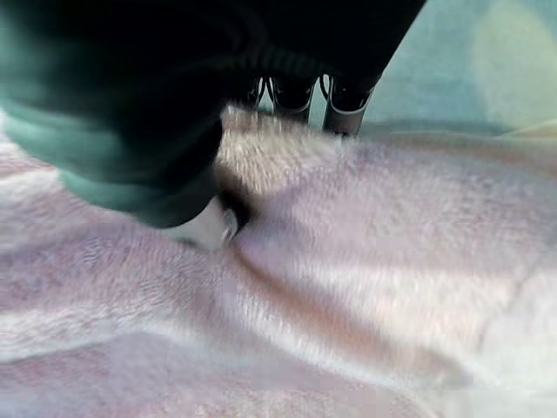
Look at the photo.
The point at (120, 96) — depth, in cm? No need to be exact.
I'd estimate 5 centimeters.
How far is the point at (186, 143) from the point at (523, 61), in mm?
Close to 241 millimeters.
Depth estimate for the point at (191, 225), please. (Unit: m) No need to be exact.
The camera is 0.10 meters from the point at (191, 225).
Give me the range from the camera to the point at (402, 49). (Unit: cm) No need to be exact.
Roughly 18 centimeters.
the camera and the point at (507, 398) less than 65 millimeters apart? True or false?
False.
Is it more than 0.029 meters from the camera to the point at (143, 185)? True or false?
True.
